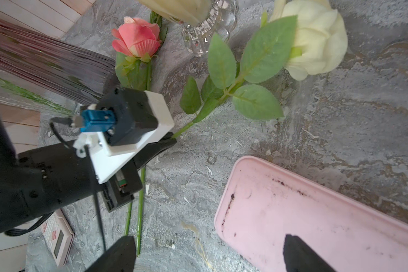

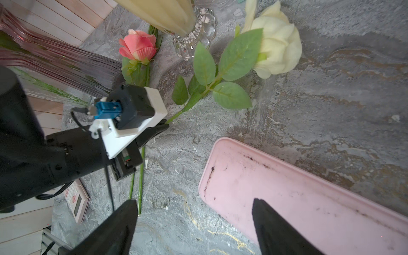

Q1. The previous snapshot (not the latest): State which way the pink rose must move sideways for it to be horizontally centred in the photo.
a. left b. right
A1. b. right

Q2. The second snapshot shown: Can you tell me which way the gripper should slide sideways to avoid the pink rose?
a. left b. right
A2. b. right

